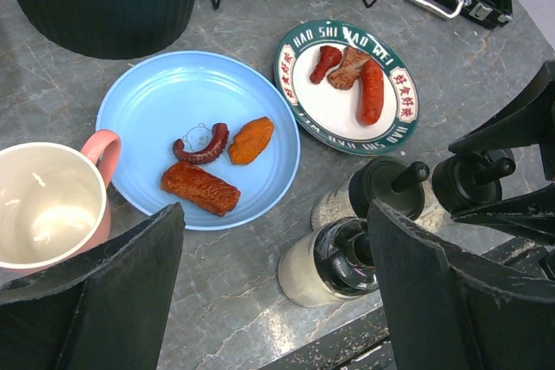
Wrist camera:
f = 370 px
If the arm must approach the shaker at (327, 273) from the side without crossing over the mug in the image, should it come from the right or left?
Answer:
Right.
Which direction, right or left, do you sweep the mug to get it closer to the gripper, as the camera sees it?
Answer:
Right.
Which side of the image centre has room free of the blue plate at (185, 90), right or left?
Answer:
Right.
